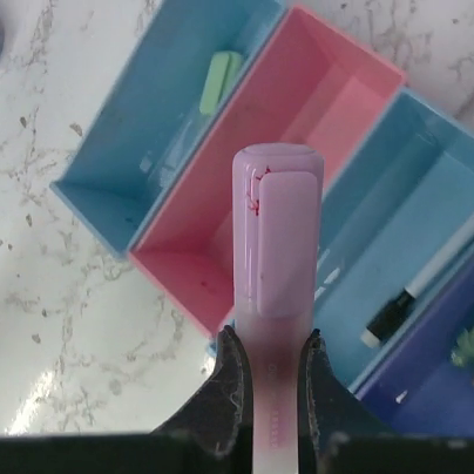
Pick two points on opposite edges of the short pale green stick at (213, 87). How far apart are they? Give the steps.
True size: about 4.5 cm
Endpoints: (202, 114), (231, 50)
Size in the image = sqrt((231 - 202)^2 + (114 - 50)^2) = 70 px
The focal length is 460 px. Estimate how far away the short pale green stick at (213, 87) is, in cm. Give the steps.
Depth = focal length * true size / size in the image = 460 * 4.5 / 70 = 29.6 cm
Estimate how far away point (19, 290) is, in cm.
40.7
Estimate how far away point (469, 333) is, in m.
0.26
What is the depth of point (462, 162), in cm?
26.1
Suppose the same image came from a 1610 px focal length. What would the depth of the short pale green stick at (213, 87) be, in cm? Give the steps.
Depth = focal length * true size / size in the image = 1610 * 4.5 / 70 = 103.5 cm
